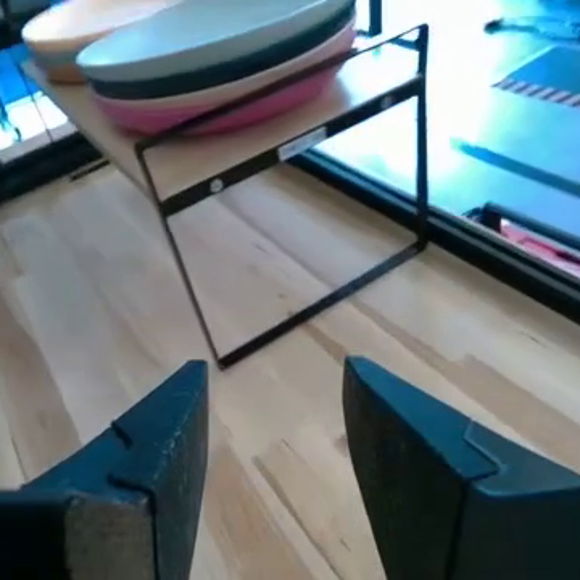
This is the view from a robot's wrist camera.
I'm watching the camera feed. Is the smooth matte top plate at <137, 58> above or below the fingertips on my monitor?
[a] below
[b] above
b

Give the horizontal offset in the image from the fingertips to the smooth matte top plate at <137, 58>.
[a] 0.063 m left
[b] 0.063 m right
a

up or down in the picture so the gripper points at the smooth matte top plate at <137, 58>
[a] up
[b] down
a

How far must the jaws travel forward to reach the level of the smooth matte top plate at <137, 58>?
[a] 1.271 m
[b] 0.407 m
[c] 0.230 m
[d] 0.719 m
c

